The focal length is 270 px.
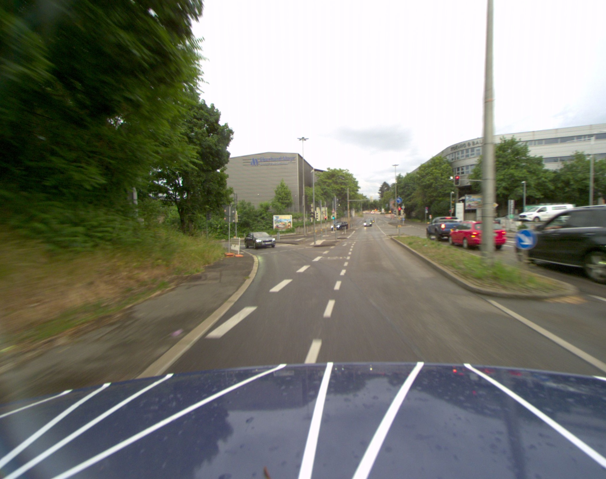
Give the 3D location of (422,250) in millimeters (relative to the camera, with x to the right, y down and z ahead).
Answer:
(5860, 527, 12493)

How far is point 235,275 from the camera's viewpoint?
33.1 ft

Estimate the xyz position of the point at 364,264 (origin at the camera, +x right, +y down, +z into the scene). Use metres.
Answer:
(2.55, 0.99, 10.72)

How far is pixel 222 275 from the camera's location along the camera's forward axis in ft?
33.2

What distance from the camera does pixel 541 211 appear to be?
27.7 metres

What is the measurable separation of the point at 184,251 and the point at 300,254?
7002 mm

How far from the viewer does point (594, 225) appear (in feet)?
18.0

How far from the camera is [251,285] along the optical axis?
8489 mm

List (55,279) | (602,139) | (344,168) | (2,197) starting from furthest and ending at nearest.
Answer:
(344,168)
(602,139)
(2,197)
(55,279)

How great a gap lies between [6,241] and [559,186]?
203 feet

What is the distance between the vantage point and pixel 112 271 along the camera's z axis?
698cm

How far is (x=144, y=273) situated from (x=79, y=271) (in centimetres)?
284

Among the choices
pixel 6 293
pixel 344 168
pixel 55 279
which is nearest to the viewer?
pixel 6 293

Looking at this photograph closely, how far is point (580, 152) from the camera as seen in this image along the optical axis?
4044cm

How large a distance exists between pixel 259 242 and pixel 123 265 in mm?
15717

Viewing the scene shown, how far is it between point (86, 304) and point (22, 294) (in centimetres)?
100

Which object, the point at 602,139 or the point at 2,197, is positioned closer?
the point at 2,197

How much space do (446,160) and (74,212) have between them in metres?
63.9

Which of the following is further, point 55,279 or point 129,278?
point 129,278

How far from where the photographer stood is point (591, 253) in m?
5.51

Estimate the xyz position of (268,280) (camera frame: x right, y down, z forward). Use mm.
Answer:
(-1091, 1352, 9096)

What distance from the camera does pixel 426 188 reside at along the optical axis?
184 feet

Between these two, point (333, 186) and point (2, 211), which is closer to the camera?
point (2, 211)
